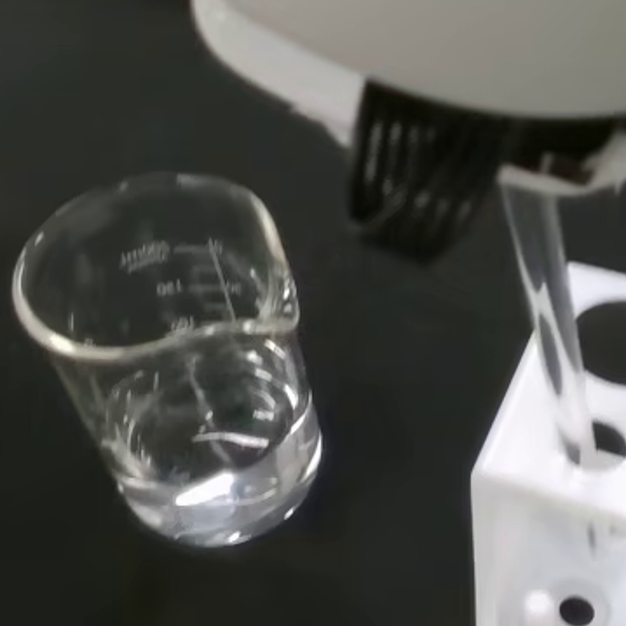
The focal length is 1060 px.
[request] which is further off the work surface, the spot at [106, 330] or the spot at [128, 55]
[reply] the spot at [106, 330]
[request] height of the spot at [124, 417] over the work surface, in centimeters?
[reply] 6.5 cm
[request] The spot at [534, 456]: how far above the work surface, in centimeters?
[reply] 8.5 cm
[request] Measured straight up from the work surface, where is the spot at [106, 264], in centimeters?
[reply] 7.5 cm
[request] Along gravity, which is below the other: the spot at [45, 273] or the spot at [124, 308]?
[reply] the spot at [124, 308]
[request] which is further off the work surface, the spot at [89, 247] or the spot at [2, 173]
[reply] the spot at [89, 247]
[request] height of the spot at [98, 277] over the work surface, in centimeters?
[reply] 7.3 cm
